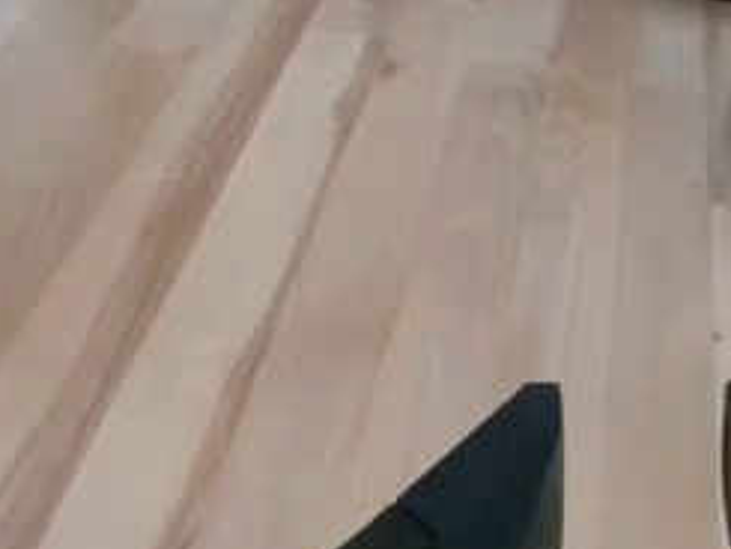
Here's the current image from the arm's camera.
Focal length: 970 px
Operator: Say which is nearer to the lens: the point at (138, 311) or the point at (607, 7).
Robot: point at (138, 311)
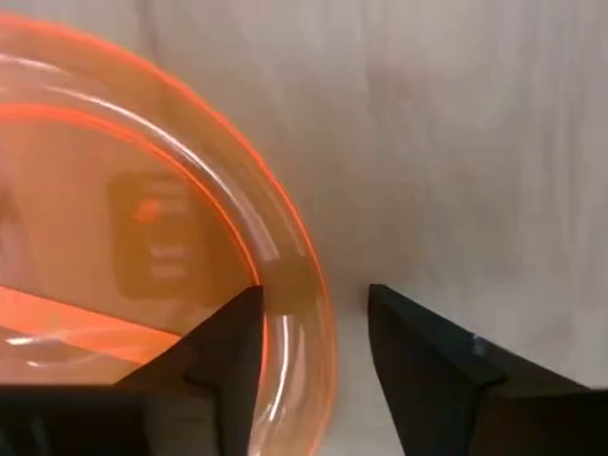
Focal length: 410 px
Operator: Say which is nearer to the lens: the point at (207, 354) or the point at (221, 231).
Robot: point at (207, 354)
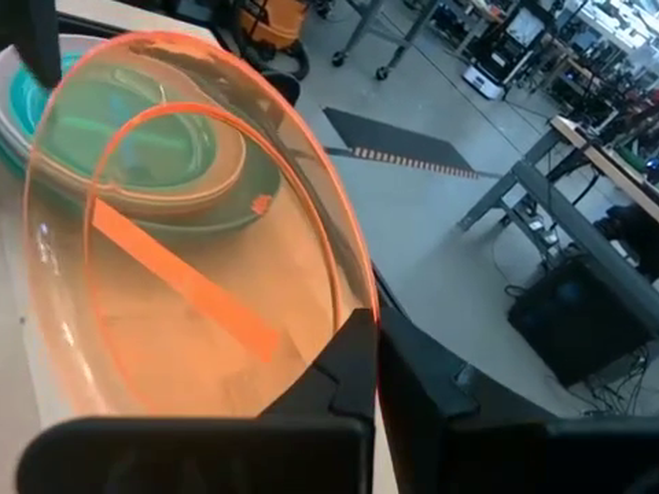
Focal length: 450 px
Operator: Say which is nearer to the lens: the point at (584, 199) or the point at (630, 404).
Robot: point at (630, 404)
